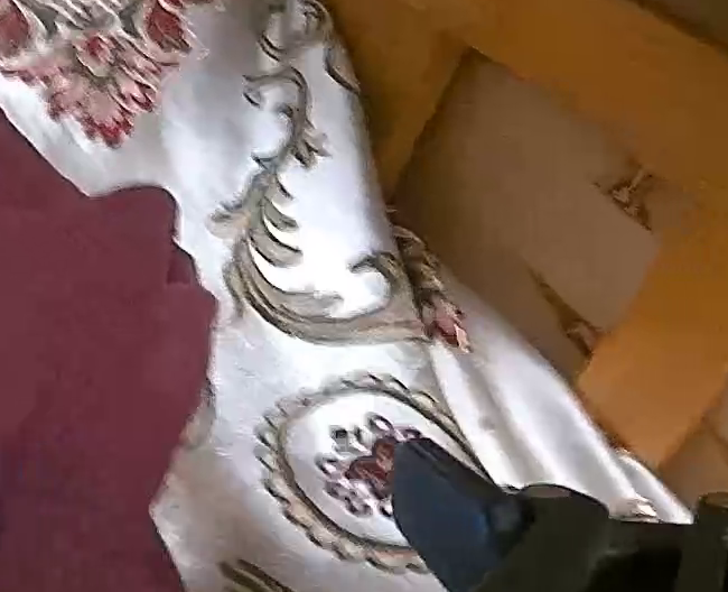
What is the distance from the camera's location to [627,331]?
0.30m

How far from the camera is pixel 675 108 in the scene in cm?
29.0

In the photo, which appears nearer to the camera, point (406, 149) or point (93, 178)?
point (93, 178)

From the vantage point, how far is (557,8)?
0.32 meters

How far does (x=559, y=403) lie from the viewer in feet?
1.00

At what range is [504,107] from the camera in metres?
0.37

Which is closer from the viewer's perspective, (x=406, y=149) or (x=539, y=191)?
(x=539, y=191)

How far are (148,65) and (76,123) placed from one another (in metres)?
0.05

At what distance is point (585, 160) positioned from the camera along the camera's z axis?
34.3 cm

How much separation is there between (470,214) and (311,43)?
0.11 metres

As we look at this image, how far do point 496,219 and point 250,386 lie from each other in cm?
16.7

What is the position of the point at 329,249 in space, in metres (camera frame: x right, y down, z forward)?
(-0.013, -0.017, 0.310)

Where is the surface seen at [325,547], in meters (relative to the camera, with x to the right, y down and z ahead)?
(-0.008, 0.059, 0.191)

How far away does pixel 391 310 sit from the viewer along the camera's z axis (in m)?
0.28

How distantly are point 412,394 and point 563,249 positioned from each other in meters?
0.14

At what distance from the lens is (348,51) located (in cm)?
41.1

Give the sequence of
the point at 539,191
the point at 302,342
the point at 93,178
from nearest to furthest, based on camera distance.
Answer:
the point at 302,342
the point at 93,178
the point at 539,191

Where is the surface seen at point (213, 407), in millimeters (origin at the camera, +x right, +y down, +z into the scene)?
(-43, 33, 238)

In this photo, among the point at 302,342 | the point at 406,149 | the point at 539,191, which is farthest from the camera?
the point at 406,149

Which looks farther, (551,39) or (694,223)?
(551,39)

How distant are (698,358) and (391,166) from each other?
7.14 inches

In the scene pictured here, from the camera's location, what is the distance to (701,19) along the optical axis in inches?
11.57
